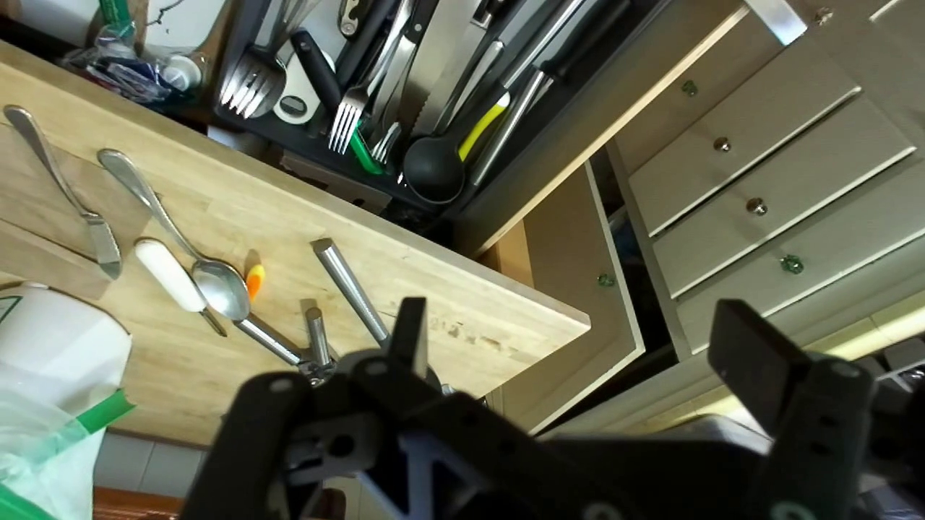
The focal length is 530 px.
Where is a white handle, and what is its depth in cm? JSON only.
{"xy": [162, 264], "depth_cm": 54.1}
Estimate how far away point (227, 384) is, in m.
0.77
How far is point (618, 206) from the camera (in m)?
1.35
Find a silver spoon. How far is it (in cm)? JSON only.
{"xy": [217, 276], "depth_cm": 56.1}
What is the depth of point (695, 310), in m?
1.02
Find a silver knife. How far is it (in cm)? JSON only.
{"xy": [20, 118], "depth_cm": 41.9}
